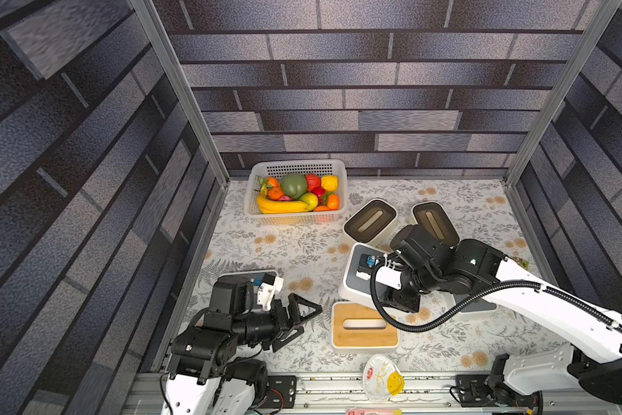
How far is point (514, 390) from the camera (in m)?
0.628
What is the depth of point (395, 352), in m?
0.818
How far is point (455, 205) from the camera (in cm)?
115.1
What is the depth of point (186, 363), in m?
0.458
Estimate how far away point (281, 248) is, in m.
1.026
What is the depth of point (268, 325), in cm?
58.3
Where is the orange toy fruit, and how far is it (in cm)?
(333, 201), 108.5 cm
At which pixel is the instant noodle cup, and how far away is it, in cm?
(383, 381), 69.1 cm
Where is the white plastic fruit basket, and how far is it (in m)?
(279, 191), 1.100 m
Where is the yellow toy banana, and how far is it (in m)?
(266, 206), 1.020 m
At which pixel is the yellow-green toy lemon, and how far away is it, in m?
(310, 197), 1.061 m
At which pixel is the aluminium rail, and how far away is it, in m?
(421, 385), 0.781 m
